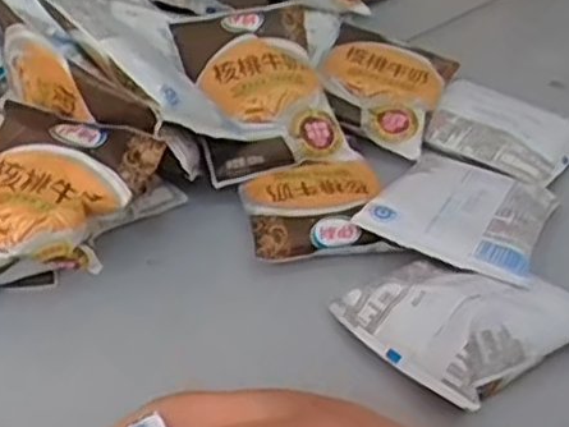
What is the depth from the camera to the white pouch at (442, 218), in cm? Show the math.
Edge pixels: (354, 216), (528, 275)
True span parallel to the image plane ≈ 11.3 cm
Span in pixels = √((528 − 354)² + (275 − 216)²) = 184 px
Focal length ≈ 830 px
Depth = focal length × true span / span in pixels = 830 × 11.3 / 184 = 51.0 cm
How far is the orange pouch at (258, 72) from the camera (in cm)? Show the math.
Edge pixels: (254, 8), (296, 161)
True span parallel to the image plane ≈ 10.8 cm
Span in pixels = √((296 − 254)² + (161 − 8)²) = 159 px
Depth = focal length × true span / span in pixels = 830 × 10.8 / 159 = 56.4 cm
